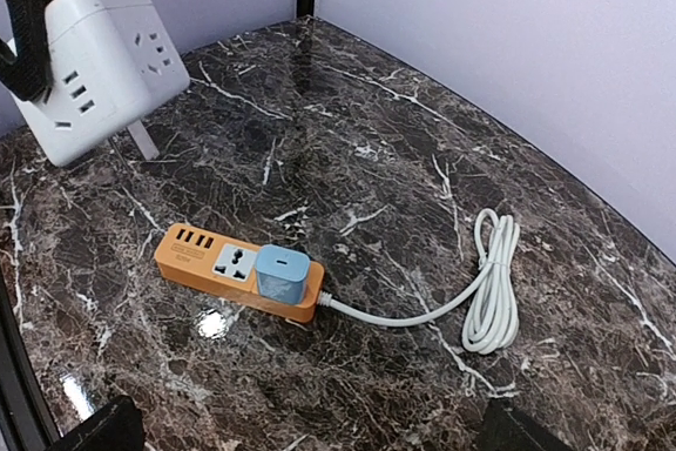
If the end effector wanted to touch the white adapter, how should it shift along each of its own axes, in cm? Tell me briefly.
Should be 6.8 cm to the left, 8.3 cm up and 7.2 cm forward.
How far does the TCP still need to travel forward to reach the level of the blue plug, in cm? Tell me briefly.
20.5 cm in the pointing direction.
I need the approach-axis distance from the fingertips to the orange power strip. (Unit: cm) Tell me briefly.
24.8 cm.
teleop check: sideways distance from claw to the orange power strip, in cm? Tell me briefly.
About 9.3 cm to the left.
